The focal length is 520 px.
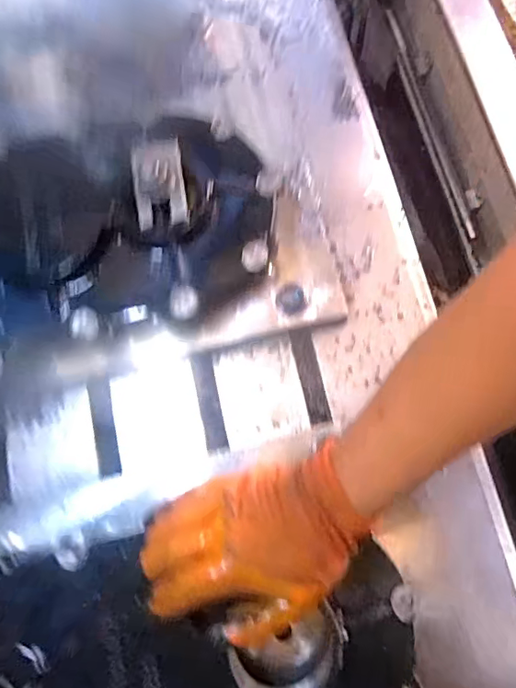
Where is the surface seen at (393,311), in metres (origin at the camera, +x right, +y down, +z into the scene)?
(0.140, -0.034, 0.513)

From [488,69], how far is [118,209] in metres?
1.120

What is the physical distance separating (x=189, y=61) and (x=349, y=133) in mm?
192

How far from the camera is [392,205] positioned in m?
0.665

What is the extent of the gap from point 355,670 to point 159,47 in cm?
61.1

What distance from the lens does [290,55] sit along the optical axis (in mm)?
591

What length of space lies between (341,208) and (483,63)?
92.2 centimetres

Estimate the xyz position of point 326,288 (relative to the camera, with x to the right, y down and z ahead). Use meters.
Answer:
(0.070, -0.055, 0.498)

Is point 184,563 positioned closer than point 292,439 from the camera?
Yes

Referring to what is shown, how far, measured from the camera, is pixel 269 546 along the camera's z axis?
0.348 meters

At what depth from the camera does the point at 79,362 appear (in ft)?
1.621

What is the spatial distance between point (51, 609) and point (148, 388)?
187 millimetres

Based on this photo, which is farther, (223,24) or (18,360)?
(223,24)

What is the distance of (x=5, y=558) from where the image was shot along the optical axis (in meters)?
0.426

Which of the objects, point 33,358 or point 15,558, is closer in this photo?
point 15,558

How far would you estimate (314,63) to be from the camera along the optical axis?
23.41 inches

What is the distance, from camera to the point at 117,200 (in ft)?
1.552

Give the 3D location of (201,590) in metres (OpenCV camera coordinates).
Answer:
(-0.033, 0.157, 0.347)

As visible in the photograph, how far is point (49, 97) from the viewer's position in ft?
1.888

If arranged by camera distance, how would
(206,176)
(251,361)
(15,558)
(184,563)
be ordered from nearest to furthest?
(184,563) → (15,558) → (206,176) → (251,361)

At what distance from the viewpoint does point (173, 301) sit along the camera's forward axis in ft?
1.583

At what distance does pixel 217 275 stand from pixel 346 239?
146mm

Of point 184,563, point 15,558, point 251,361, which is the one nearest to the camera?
point 184,563
